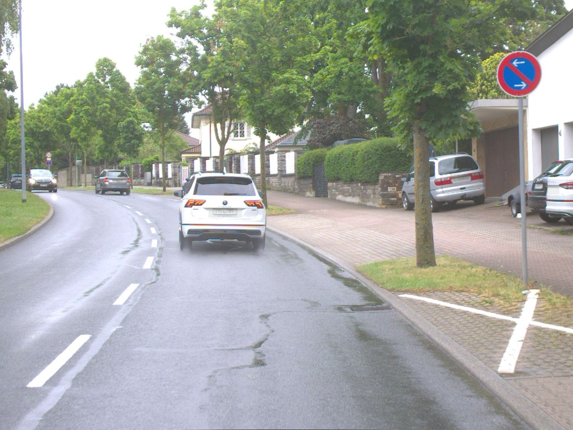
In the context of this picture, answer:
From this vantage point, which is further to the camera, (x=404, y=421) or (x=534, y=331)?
(x=534, y=331)

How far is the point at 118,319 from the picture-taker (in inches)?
519

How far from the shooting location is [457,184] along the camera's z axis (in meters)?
38.7

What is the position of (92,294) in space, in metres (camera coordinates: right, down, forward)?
(-2.48, 1.00, 15.65)

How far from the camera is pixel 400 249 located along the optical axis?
23.6 meters

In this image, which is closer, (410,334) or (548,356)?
(548,356)

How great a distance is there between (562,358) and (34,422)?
15.0ft

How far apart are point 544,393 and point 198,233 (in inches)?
671

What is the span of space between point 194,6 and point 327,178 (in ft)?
32.6

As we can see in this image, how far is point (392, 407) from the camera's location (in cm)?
840

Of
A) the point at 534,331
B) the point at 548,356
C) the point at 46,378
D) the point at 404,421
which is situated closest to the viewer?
the point at 404,421

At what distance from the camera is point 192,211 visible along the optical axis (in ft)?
83.1

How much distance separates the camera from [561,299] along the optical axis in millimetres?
13937

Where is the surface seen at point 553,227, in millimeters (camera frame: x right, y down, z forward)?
(5959, 275, 27435)

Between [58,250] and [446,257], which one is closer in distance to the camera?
[446,257]

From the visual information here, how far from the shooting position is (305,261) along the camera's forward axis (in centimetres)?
2209

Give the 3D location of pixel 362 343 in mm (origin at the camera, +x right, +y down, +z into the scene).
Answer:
(711, 1196, 11529)

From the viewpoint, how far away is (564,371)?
9613mm

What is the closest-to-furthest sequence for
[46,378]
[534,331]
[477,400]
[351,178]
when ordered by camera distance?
[477,400], [46,378], [534,331], [351,178]

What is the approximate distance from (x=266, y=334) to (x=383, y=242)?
13.9m

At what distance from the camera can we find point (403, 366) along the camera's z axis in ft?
33.6

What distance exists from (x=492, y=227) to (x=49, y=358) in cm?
1899

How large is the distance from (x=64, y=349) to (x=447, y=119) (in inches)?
375
